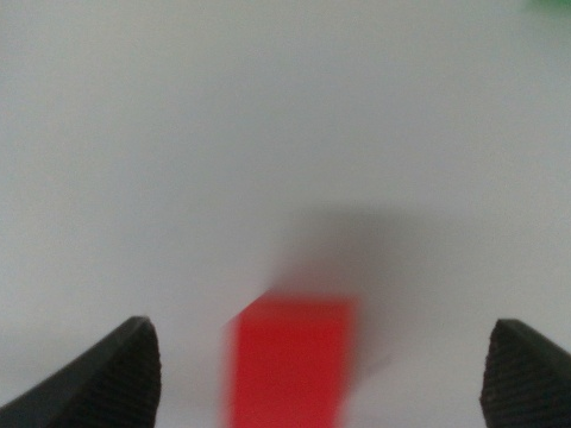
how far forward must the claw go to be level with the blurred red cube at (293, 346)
10.6 cm
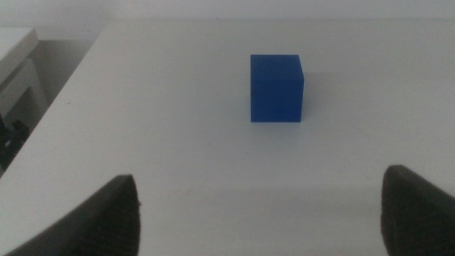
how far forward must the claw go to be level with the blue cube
24.9 cm
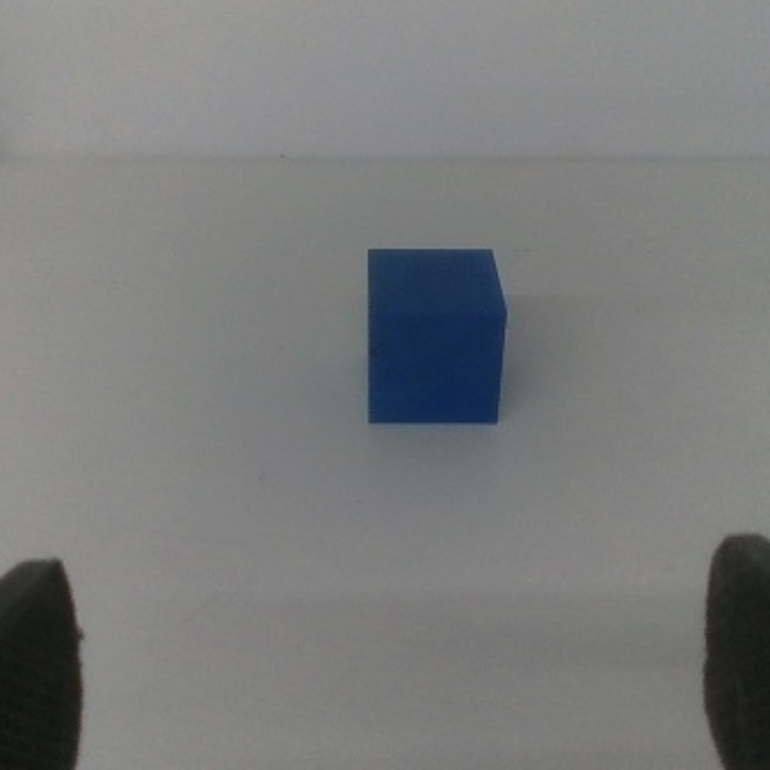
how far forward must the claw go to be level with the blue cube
25.0 cm
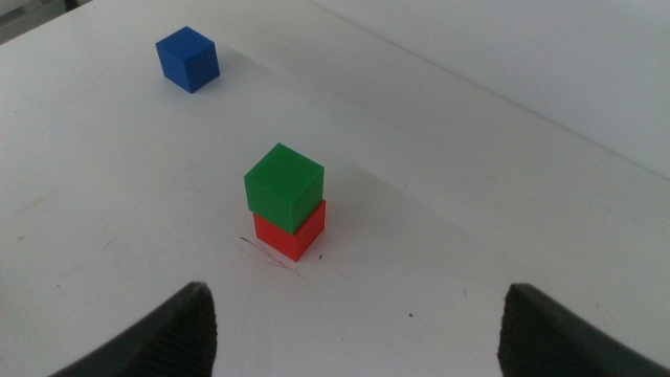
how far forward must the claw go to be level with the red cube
29.6 cm
